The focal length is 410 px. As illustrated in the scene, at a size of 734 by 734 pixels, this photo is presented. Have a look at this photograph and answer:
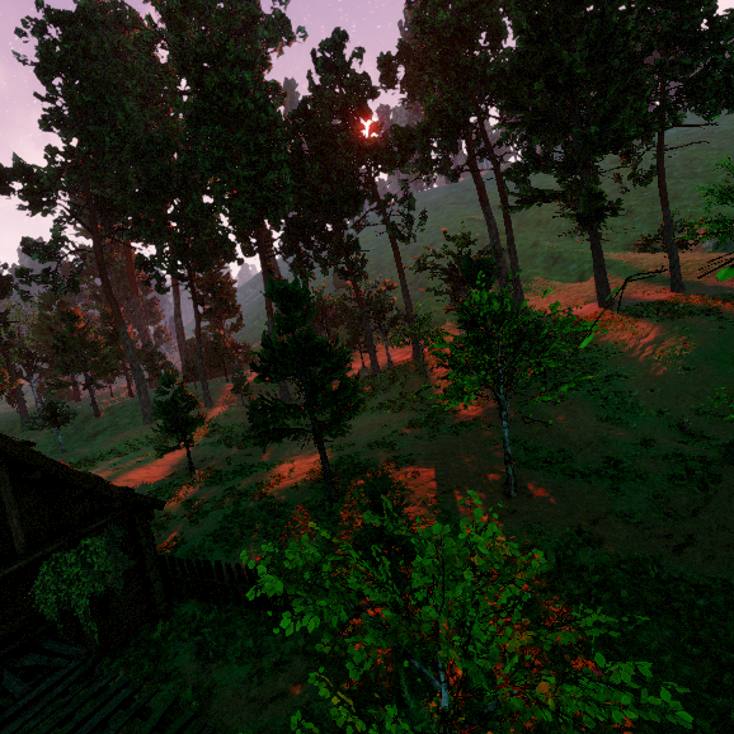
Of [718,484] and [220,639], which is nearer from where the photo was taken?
[220,639]

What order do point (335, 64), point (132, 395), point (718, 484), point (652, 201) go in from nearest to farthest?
1. point (718, 484)
2. point (335, 64)
3. point (132, 395)
4. point (652, 201)

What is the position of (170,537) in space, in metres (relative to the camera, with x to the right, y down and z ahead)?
(-8.12, 7.04, 16.83)

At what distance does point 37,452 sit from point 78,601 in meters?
4.14

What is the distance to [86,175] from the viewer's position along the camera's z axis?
34.9 m

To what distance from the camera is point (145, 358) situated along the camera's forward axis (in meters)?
45.6

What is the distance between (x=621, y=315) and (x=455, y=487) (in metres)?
20.2

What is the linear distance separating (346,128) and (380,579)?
1514 inches

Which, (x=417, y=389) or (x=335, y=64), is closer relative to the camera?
(x=417, y=389)

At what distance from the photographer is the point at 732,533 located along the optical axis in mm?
12102

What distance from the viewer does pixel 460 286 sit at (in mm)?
35780

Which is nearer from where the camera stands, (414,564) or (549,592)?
(414,564)

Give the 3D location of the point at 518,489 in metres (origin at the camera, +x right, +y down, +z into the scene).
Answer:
(5.65, 4.55, 15.56)

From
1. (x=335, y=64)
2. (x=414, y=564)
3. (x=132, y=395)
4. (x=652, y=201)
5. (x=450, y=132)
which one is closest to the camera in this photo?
(x=414, y=564)

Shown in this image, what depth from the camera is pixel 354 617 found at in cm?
1038

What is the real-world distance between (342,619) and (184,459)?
26.3 m

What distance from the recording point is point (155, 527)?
17.9 m

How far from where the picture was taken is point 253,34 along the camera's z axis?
155 feet

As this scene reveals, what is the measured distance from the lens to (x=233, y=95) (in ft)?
100

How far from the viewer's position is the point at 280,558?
13.7 meters

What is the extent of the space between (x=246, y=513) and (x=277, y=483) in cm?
254

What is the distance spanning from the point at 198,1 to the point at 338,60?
1550 centimetres

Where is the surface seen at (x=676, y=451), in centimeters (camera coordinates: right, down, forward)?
(1176, 319, 1601)
